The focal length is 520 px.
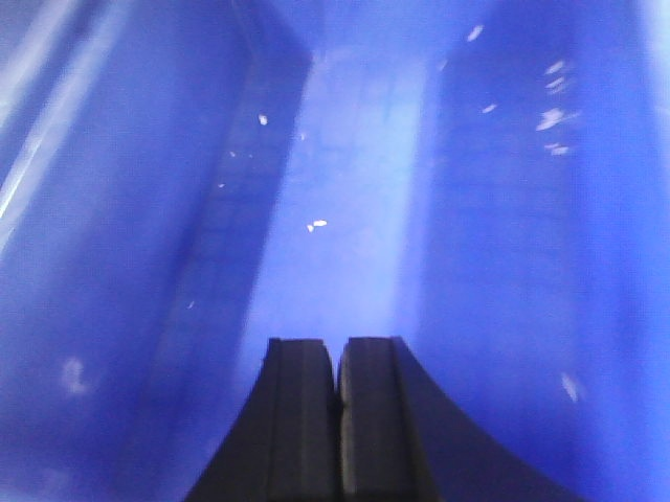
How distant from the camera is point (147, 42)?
384 mm

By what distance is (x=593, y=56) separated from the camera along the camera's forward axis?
403 millimetres

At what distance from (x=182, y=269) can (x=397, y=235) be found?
183mm

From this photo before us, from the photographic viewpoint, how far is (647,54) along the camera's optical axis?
28.1 cm

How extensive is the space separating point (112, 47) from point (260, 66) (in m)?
0.229

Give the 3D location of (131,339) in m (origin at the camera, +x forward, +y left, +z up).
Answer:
(0.378, 0.147, -0.077)

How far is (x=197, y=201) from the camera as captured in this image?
18.11 inches

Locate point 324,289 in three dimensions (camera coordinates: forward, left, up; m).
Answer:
(0.415, 0.008, -0.045)

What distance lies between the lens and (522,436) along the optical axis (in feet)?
1.112

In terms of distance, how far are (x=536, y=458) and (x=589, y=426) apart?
1.54 inches

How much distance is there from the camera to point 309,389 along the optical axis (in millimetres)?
90

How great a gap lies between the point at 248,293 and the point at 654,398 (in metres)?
0.285

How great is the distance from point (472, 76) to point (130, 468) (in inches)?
17.58

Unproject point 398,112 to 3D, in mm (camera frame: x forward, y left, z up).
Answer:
(502, -62, 117)

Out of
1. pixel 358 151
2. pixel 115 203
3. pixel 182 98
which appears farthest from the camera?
pixel 358 151

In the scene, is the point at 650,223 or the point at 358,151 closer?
the point at 650,223

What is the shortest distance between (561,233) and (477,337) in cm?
11.0

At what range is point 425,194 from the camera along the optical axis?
1.472 feet

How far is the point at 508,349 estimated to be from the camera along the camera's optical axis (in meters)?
0.369

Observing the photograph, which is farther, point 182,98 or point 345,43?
point 345,43

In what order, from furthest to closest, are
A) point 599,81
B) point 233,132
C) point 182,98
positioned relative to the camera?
point 233,132, point 182,98, point 599,81

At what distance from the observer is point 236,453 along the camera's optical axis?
7.5 cm
